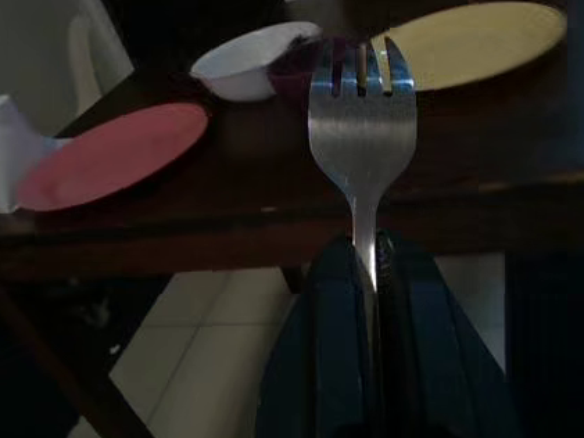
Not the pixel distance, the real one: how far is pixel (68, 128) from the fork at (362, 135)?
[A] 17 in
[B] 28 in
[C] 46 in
B

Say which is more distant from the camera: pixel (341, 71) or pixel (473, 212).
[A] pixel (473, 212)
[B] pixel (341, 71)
A

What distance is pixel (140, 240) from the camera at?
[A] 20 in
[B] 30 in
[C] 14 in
A

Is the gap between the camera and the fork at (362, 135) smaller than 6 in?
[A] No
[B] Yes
B

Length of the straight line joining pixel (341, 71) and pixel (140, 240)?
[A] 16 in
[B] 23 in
A

